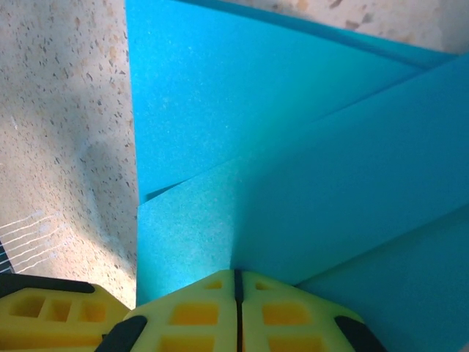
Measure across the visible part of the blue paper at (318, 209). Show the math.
Actual size ≈ 3.1 cm
Endpoints: (285, 138), (342, 262)
Size in the image = √((342 − 285)² + (262 − 138)²) = 136 px
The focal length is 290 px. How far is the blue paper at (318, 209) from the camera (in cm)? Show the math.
Depth = focal length × actual size ÷ size in the image = 290 × 3.1 ÷ 136 = 6.6 cm
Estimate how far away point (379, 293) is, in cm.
6.1
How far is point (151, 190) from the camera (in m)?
0.110
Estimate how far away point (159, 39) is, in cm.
8.0
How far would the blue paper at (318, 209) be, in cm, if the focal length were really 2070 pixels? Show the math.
Depth = focal length × actual size ÷ size in the image = 2070 × 3.1 ÷ 136 = 47.2 cm
